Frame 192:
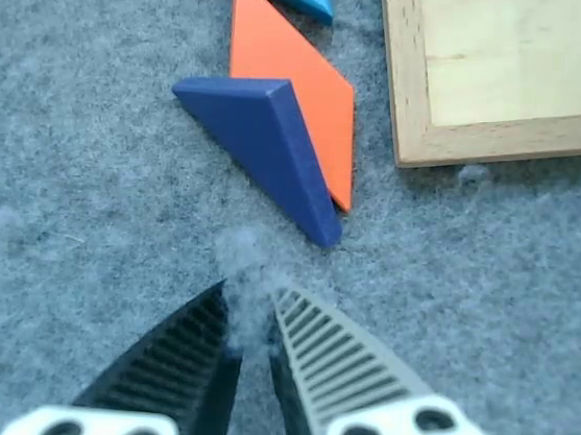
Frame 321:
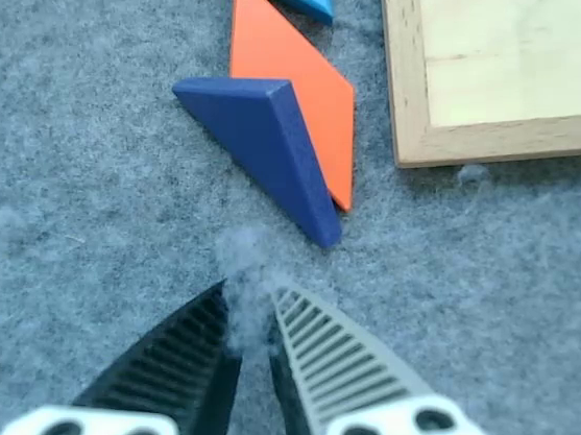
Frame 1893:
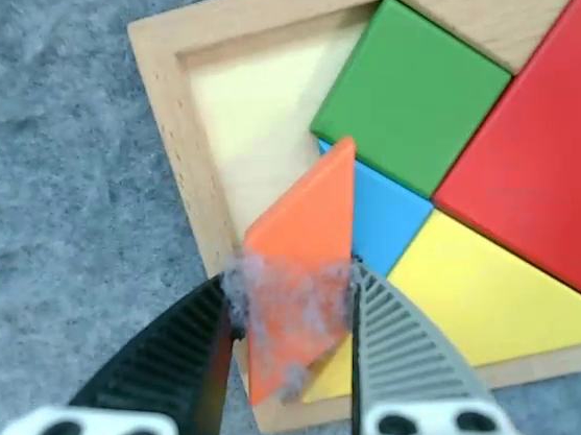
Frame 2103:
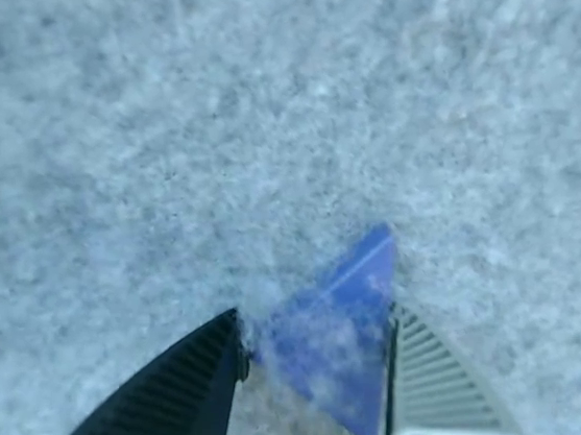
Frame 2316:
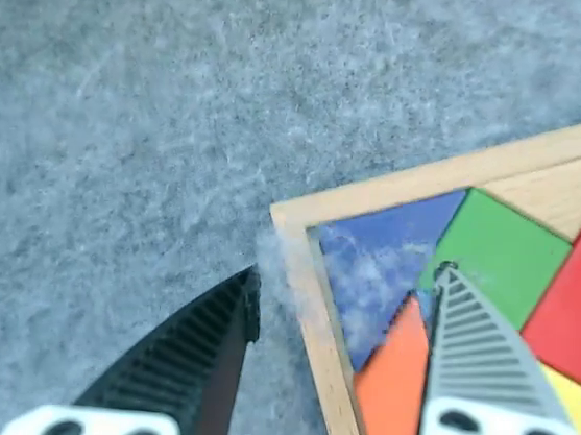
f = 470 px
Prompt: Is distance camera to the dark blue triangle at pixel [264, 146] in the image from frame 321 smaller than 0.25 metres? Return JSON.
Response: {"answer": true}

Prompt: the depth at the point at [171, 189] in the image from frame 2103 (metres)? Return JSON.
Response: {"answer_m": 0.106}

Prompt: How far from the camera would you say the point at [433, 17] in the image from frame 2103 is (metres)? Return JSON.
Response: {"answer_m": 0.089}

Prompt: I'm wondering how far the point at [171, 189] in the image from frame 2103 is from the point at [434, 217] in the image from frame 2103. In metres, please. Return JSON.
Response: {"answer_m": 0.062}

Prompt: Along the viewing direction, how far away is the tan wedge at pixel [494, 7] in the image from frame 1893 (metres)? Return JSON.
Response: {"answer_m": 0.111}

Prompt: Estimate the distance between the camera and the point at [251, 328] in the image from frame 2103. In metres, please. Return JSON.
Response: {"answer_m": 0.122}

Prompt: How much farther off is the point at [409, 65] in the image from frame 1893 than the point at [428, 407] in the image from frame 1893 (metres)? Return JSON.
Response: {"answer_m": 0.035}

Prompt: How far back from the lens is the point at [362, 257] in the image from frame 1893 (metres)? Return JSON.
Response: {"answer_m": 0.128}

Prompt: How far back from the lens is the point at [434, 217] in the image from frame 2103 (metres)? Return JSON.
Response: {"answer_m": 0.114}

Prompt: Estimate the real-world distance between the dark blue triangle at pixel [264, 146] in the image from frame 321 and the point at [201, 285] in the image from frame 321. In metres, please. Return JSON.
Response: {"answer_m": 0.047}

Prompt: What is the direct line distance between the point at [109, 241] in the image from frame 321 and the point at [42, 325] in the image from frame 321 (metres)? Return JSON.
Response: {"answer_m": 0.032}

